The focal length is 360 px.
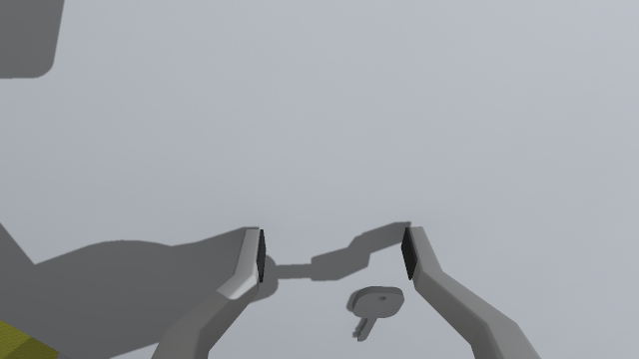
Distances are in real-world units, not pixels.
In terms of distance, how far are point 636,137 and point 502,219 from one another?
5.3 cm

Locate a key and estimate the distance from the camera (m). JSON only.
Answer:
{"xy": [375, 306], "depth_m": 0.186}

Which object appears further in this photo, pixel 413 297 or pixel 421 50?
pixel 413 297

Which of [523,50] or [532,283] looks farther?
[532,283]

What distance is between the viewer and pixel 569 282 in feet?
0.625

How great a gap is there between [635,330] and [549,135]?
20.3 centimetres

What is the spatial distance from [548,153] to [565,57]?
0.121 feet

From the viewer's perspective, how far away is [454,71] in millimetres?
106

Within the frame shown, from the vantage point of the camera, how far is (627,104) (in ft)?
0.387

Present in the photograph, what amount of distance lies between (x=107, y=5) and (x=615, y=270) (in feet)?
0.794

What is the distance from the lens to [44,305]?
173 millimetres

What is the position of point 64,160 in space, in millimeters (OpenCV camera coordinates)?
(-83, -6, 118)

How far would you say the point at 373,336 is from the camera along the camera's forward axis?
21.7cm

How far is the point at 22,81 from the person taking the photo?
0.100m

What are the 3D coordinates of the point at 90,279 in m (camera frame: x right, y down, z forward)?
(-0.102, 0.045, 0.162)

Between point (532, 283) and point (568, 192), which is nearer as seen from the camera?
point (568, 192)

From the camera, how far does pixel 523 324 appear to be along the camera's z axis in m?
0.220

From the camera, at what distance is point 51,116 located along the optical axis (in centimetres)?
10.8
